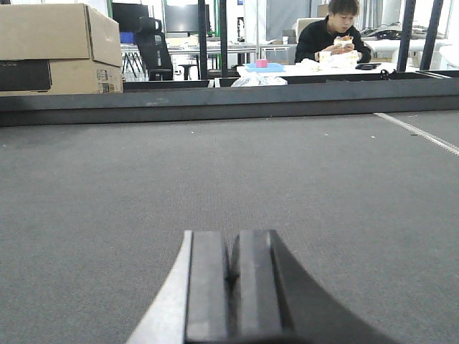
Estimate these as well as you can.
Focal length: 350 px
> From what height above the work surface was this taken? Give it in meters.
0.231 m
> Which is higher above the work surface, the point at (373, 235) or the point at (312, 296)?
the point at (312, 296)
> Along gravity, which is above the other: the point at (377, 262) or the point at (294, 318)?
the point at (294, 318)
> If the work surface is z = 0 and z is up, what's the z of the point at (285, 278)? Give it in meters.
0.172 m
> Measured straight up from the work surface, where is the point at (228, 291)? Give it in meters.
0.171 m
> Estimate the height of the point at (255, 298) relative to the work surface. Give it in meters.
0.171 m
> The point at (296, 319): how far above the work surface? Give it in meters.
0.175 m
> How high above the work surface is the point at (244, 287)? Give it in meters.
0.171 m
